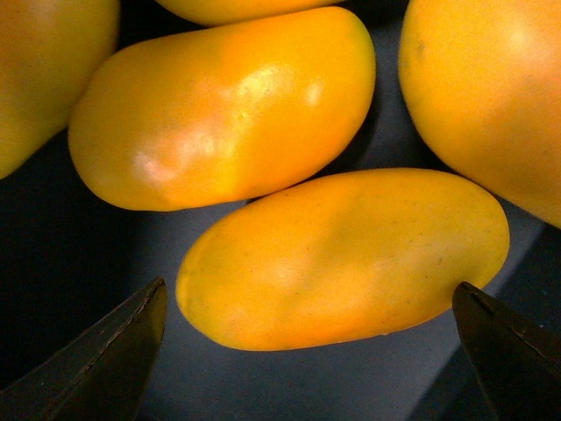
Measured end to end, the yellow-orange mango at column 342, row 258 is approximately 106 millimeters.
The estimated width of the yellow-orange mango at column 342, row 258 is 52 millimeters.
